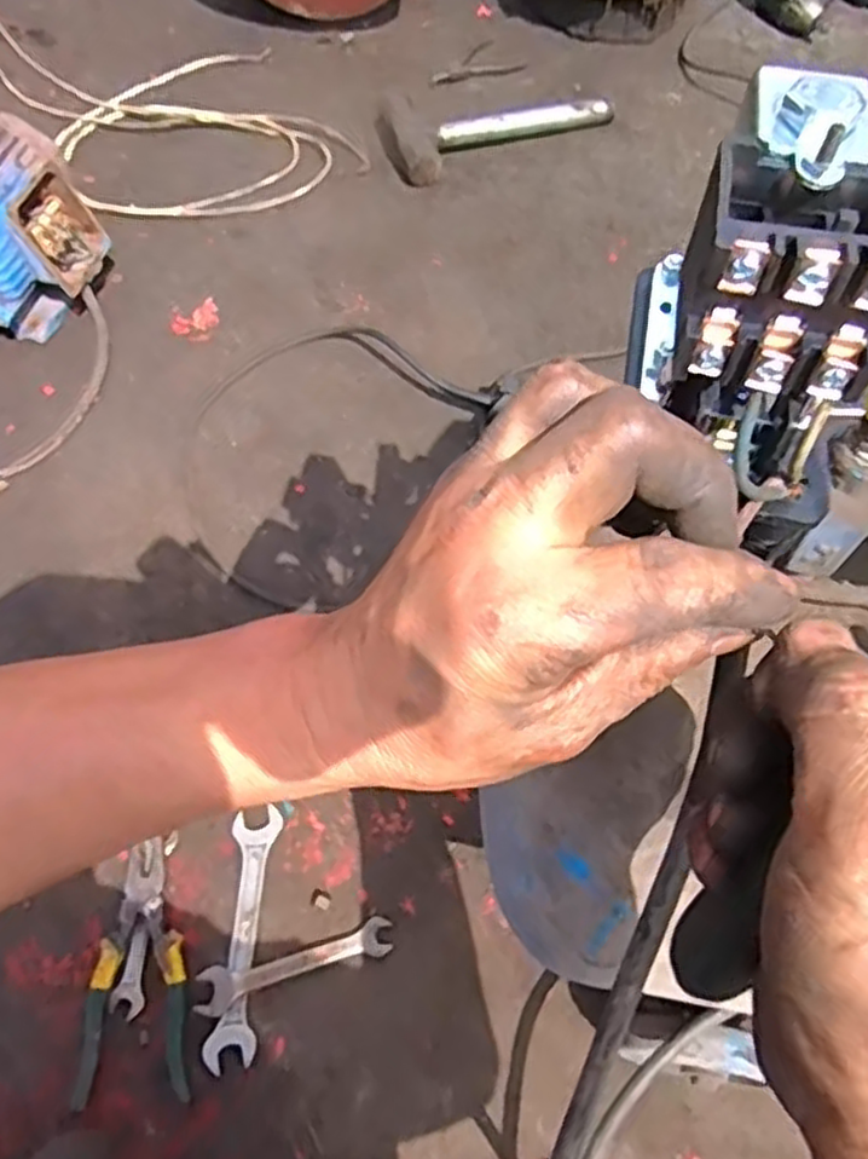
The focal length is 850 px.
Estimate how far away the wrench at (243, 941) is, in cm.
66.6
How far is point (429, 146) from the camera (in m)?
1.17
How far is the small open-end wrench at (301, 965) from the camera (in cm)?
65.4
